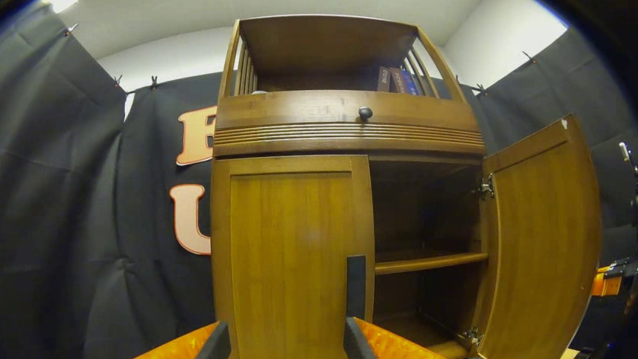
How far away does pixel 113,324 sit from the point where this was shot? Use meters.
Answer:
0.534m
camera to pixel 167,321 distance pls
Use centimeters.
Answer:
75.2cm
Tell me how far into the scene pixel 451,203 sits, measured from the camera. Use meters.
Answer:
0.597m
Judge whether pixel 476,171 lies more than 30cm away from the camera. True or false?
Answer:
true
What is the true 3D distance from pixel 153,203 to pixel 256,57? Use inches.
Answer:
32.7in
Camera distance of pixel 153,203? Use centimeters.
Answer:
89.6cm
